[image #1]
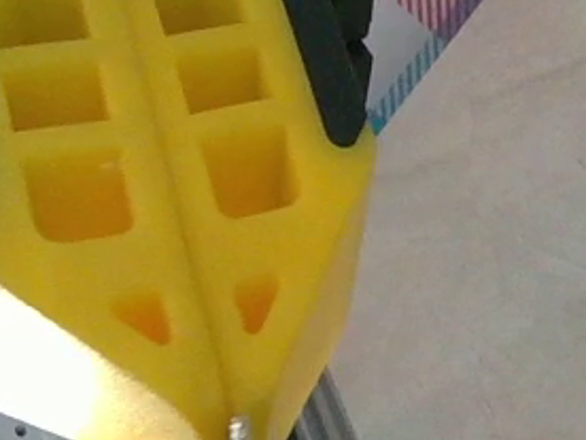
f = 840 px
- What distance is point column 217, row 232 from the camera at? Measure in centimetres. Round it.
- around 9 centimetres
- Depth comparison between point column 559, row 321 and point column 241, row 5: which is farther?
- point column 559, row 321
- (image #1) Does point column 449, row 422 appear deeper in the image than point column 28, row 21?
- yes
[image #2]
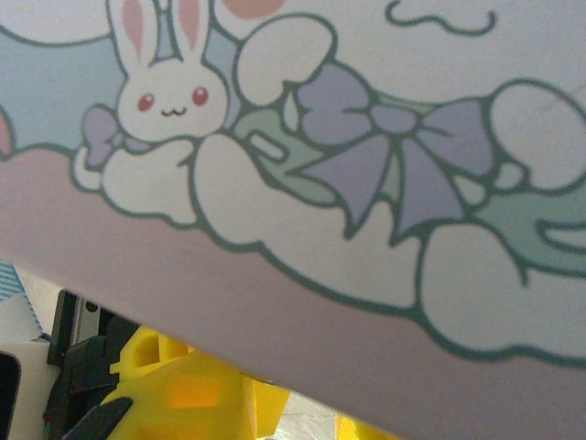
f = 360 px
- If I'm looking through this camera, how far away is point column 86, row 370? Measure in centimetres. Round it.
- around 14 centimetres
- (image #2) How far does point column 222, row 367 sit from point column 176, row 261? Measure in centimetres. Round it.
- around 2 centimetres
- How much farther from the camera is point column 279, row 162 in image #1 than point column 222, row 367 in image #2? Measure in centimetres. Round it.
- 3 centimetres
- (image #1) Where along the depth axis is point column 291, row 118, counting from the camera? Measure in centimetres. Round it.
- around 10 centimetres
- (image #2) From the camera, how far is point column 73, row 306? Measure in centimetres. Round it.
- around 17 centimetres
